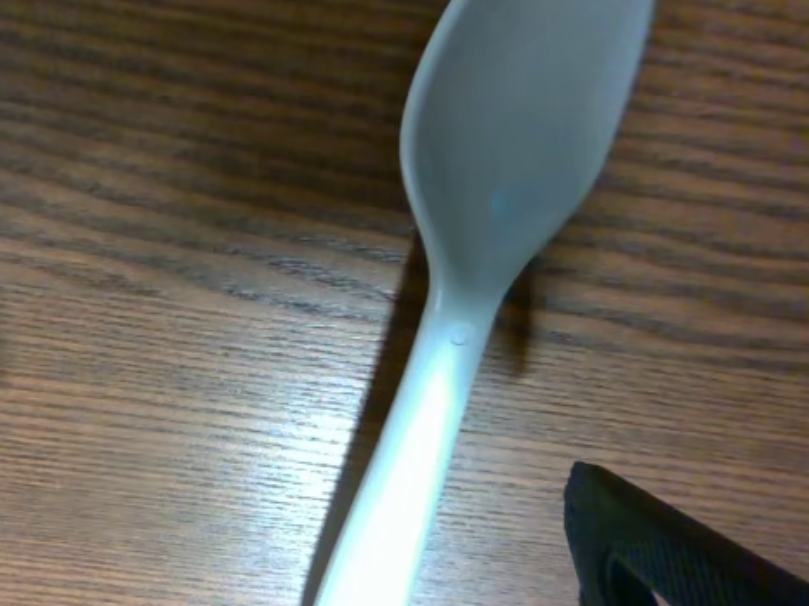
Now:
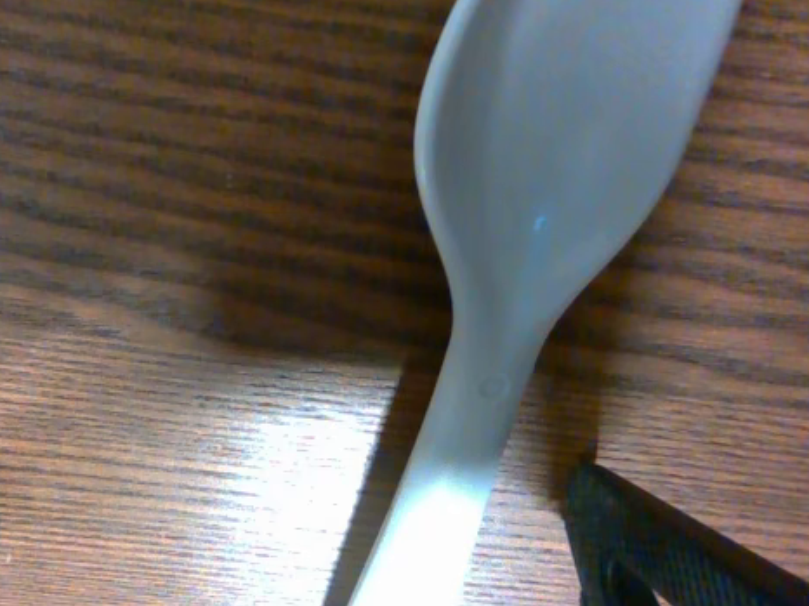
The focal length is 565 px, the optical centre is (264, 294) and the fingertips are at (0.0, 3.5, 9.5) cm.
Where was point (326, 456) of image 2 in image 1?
[326, 399]
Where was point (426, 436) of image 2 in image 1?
[406, 381]
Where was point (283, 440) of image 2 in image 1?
[292, 385]
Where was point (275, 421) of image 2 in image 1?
[285, 368]
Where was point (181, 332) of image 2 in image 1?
[210, 292]
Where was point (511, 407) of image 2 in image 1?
[476, 351]
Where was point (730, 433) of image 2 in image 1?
[657, 384]
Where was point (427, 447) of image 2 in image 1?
[407, 389]
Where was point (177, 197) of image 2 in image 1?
[211, 182]
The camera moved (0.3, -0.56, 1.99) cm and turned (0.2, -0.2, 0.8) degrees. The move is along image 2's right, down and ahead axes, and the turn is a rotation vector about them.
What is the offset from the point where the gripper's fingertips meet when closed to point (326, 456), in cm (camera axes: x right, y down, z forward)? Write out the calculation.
In image 1: (326, 399)
Lens distortion: small
Without the rotation = (326, 399) rotated by (-0.2, 0.2, -0.8) degrees = (330, 400)
Parallax in y = 400 - 456 = -56 px
Pixels from centre = 400 - 294 = 106 px
Depth = (focal length * move down - pixels from centre * move ahead) / parallax = (565 * (-0.56) - 106 * 1.99) / (-56) = (-316.4 - 210.94) / (-56) = -527.34 / (-56) = 9.4 cm
Right of the camera = (x - centre x) * depth / focal length = (326 - 264) * 9.4 / 565 = 1.0 cm
Down from the camera = (y - centre y) * depth / focal length = (456 - 294) * 9.4 / 565 = 2.7 cm
Offset = (right, down, depth) - fingertips = (1.0, 2.7, 9.4) - (0.0, 3.5, 9.5) = (1.0, -0.8, -0.1) cm
Between the fingers? yes
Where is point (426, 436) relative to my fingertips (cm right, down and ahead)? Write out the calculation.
In image 1: (406, 381)
Lens distortion: small
Without the rotation = (406, 381) rotated by (-0.2, 0.2, -0.8) degrees = (409, 381)
Parallax in y = 381 - 436 = -55 px
Pixels from centre = 381 - 294 = 87 px
Depth = (focal length * move down - pixels from centre * move ahead) / parallax = (565 * (-0.56) - 87 * 1.99) / (-55) = (-316.4 - 173.13) / (-55) = -489.53 / (-55) = 8.9 cm
Right of the camera = (x - centre x) * depth / focal length = (426 - 264) * 8.9 / 565 = 2.6 cm
Down from the camera = (y - centre y) * depth / focal length = (436 - 294) * 8.9 / 565 = 2.2 cm
Offset = (right, down, depth) - fingertips = (2.6, 2.2, 8.9) - (0.0, 3.5, 9.5) = (2.6, -1.3, -0.6) cm
Between the fingers? maybe
